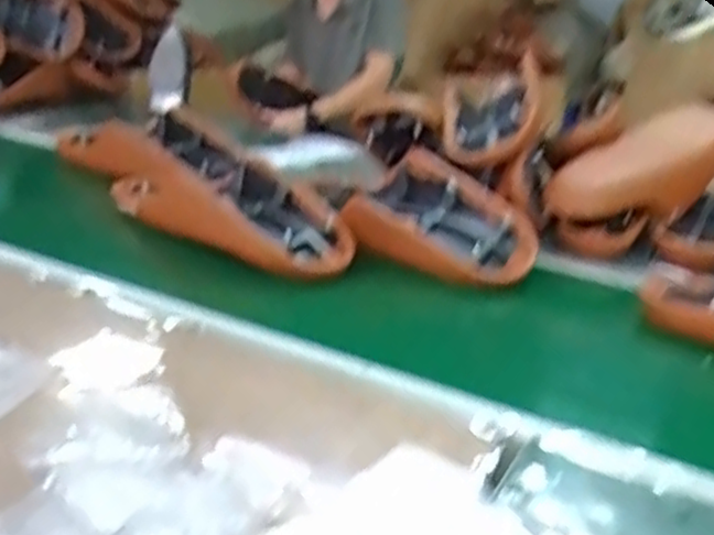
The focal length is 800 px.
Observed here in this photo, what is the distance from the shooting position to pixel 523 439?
2.691 feet

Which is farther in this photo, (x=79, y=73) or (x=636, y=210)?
(x=79, y=73)

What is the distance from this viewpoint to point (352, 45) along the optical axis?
238.1 cm

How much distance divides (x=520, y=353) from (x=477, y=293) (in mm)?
126

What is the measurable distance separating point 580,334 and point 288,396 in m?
0.634

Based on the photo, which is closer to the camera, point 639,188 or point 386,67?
point 639,188

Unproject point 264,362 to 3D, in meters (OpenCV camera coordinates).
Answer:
(-0.108, 0.112, 0.940)

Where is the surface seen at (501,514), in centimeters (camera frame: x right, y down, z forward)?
(13.0, 22.1, 71.2)

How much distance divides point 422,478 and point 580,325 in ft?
2.152

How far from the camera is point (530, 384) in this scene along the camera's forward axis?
4.385 feet

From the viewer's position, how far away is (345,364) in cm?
93.9

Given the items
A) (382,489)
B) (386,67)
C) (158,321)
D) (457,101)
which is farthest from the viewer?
(386,67)

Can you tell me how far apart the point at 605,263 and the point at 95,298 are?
813 mm

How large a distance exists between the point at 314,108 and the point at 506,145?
3.407 ft

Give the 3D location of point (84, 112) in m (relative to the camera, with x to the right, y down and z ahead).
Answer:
(-0.852, -0.483, 2.522)

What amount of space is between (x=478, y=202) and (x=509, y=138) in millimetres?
152

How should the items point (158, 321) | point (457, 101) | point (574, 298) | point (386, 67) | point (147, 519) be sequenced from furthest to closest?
1. point (386, 67)
2. point (457, 101)
3. point (574, 298)
4. point (158, 321)
5. point (147, 519)

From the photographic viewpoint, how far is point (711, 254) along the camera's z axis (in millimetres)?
1341

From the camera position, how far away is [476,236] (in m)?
1.286

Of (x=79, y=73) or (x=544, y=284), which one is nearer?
(x=544, y=284)

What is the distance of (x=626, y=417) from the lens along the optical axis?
4.218ft

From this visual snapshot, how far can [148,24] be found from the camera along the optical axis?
2433 mm

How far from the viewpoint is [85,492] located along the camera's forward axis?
0.685m
